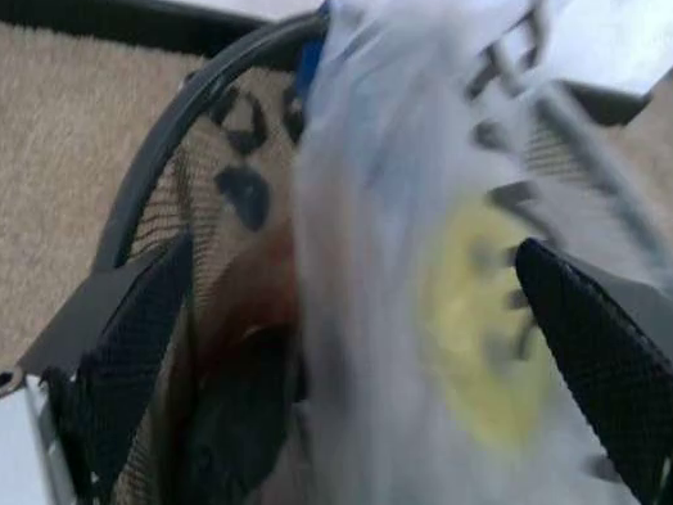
Prompt: Along the viewing direction, how far away is the surface at column 596, row 111?
1. 22.3 cm
2. 65.7 cm
3. 13.0 cm
4. 38.3 cm
Response: 2. 65.7 cm

Prompt: how far the surface at column 43, row 26 from the surface at column 89, row 14
1. 8.7 cm
2. 15.9 cm
3. 4.7 cm
Response: 3. 4.7 cm

Prompt: What depth would a depth sensor at the camera report for the surface at column 644, row 23?
1. 54.9 cm
2. 29.9 cm
Response: 1. 54.9 cm

Prompt: How far from the camera would you say the surface at column 41, row 102 is?
1. 23.0 cm
2. 38.5 cm
Response: 2. 38.5 cm

Prompt: How far does the surface at column 637, row 139 lie from the point of view of this shot?
1. 33.6 cm
2. 70.5 cm
Response: 2. 70.5 cm

